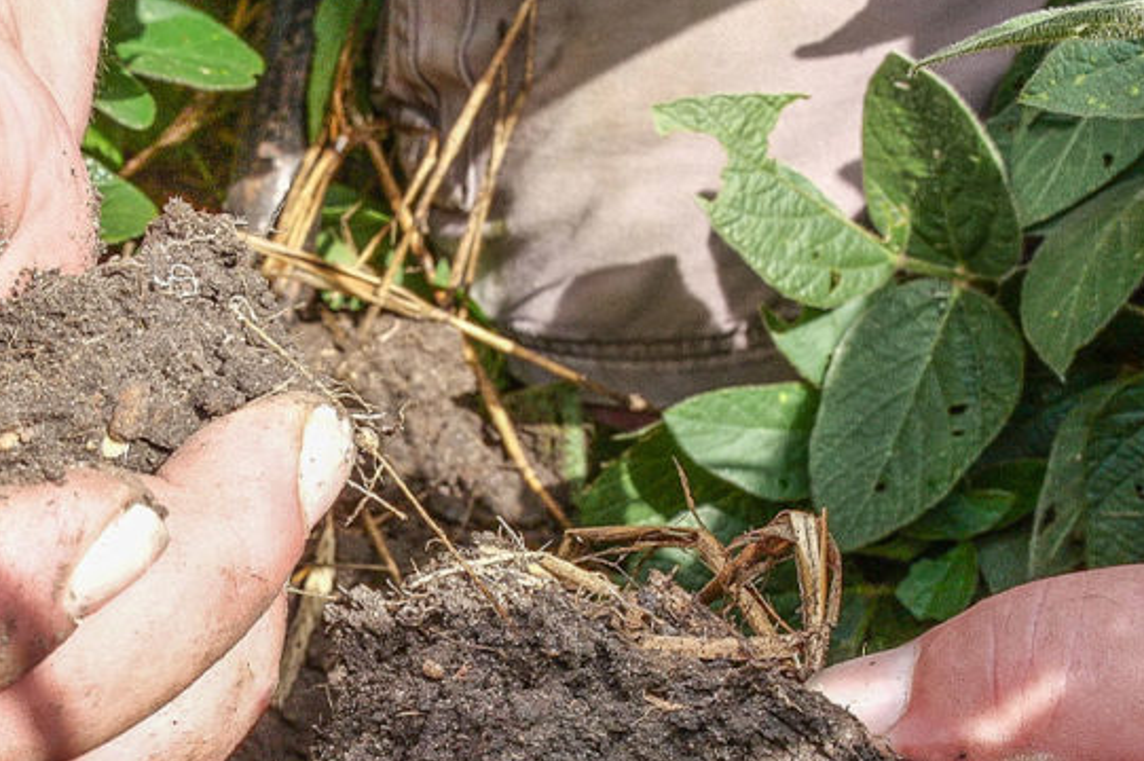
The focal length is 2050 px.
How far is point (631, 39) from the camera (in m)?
0.44
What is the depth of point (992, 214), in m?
0.38
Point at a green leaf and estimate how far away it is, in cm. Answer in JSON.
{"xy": [910, 404], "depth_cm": 38.5}
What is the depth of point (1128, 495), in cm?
36.7
